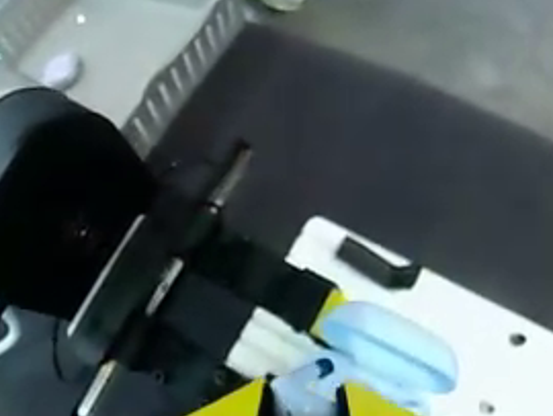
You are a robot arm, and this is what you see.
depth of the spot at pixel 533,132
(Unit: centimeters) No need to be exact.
approximately 36 cm
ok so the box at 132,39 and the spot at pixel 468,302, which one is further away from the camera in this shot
the box at 132,39
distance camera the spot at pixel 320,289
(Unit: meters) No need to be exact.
approximately 0.15 m
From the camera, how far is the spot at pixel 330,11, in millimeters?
approximately 1437 mm
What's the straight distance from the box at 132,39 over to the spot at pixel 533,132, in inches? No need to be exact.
approximately 18 in
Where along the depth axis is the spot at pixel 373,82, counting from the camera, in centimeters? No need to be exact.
approximately 41 cm
